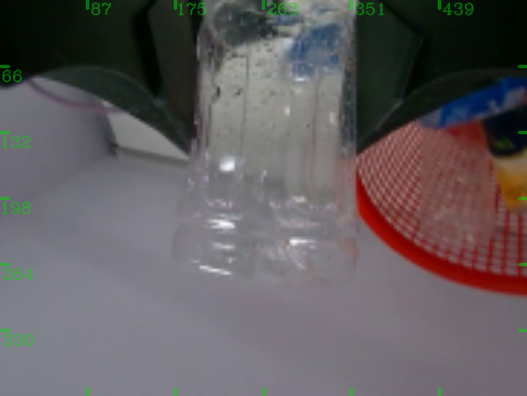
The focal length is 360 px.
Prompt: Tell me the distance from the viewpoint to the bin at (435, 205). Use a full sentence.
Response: Along the camera's viewing axis, the bin at (435, 205) is 362 mm out.

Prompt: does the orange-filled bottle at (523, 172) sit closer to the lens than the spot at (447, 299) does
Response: Yes

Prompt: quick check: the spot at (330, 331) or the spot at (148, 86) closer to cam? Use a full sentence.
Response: In the depth comparison of the spot at (330, 331) and the spot at (148, 86), the closer one is the spot at (148, 86).

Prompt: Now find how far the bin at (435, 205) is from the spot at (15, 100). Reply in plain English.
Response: Straight-line distance, the spot at (15, 100) to the bin at (435, 205): 795 mm.

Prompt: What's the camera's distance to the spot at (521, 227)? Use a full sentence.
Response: The estimated depth of the spot at (521, 227) from the camera is 340 mm.

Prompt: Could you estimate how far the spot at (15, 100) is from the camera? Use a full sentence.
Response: The spot at (15, 100) sits 723 mm from the camera.

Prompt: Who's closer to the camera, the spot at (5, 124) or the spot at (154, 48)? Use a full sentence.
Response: The nearer to the camera, of the spot at (5, 124) and the spot at (154, 48), is the spot at (154, 48).

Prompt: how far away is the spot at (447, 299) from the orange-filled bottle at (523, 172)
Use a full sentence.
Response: As the crow flies, the orange-filled bottle at (523, 172) to the spot at (447, 299) is 236 mm.

